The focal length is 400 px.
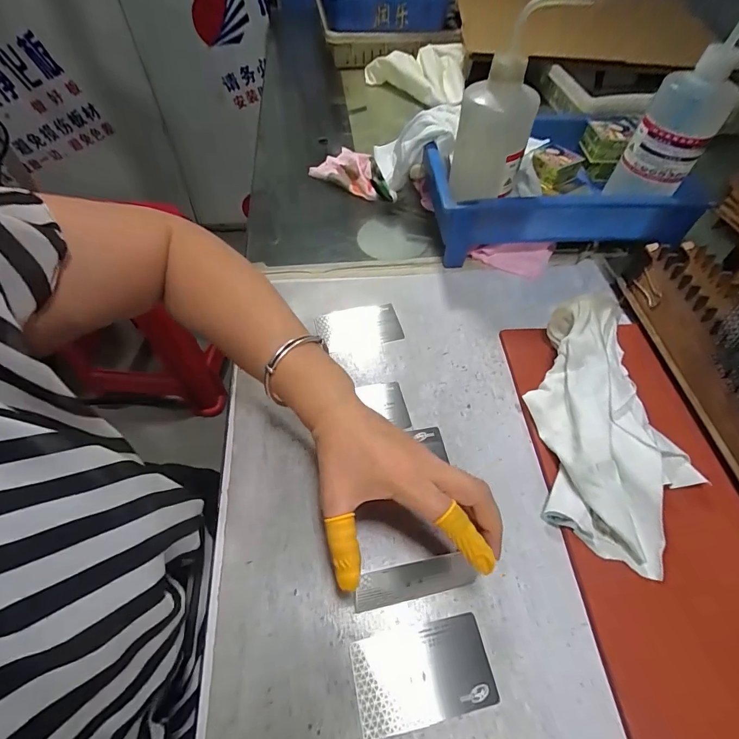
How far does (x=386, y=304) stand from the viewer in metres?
0.448

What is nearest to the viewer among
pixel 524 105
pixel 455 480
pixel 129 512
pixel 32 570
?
pixel 32 570

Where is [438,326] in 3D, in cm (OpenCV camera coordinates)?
(7.5, -4.7, 42.9)

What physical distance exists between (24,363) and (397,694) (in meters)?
0.282

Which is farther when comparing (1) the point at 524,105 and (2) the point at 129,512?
(1) the point at 524,105

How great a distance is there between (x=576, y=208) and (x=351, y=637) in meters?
0.453

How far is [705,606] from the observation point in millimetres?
305

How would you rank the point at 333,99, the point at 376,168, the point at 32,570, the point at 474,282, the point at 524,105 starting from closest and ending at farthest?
the point at 32,570, the point at 524,105, the point at 474,282, the point at 376,168, the point at 333,99

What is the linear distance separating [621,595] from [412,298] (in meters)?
0.335

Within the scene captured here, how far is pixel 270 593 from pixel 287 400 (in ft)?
0.444

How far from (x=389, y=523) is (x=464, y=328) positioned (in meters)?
0.221

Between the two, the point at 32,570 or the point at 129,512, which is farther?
the point at 129,512

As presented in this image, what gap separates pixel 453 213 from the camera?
1.380 ft

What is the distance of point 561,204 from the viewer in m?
0.418

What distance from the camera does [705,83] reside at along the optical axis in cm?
38.2

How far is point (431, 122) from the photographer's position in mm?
488

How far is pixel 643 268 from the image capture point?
42.3 centimetres

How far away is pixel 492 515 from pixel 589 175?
1.715ft

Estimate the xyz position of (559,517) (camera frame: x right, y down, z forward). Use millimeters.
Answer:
(146, 114, 306)

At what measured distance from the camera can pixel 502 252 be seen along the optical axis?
492mm

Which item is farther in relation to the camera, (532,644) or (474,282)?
(474,282)

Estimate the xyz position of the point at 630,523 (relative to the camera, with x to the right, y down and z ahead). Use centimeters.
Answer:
(19.2, 11.3, 29.3)

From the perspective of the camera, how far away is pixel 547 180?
21.03 inches
